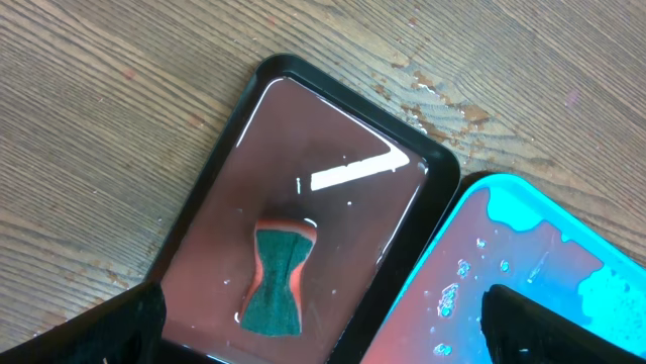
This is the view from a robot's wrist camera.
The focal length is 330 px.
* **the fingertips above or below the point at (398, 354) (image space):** above
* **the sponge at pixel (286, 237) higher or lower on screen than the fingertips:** higher
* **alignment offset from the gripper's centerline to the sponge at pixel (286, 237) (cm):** 3.1 to the left, 8.5 down
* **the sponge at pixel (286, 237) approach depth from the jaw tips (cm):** 14.9
